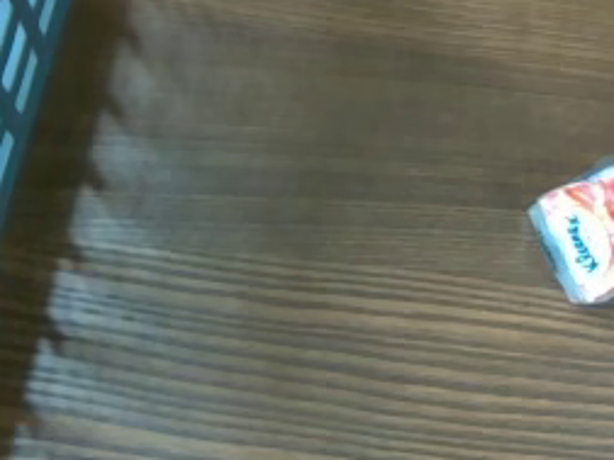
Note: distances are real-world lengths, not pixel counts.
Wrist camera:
The distance separating the spot at (x=13, y=307) and the spot at (x=354, y=322) is roughly 15.0 cm.
The depth of the spot at (x=427, y=449) is 36.1 cm.
Relative to the camera, the spot at (x=354, y=322) sits at a depth of 37.6 cm.
The camera sees the spot at (x=269, y=101) at a depth of 40.6 cm.
From the lens, the spot at (x=305, y=281) is about 38.2 cm away.
Measured in 3D, the distance from the spot at (x=93, y=354) to the spot at (x=164, y=237) is 6.0 cm.
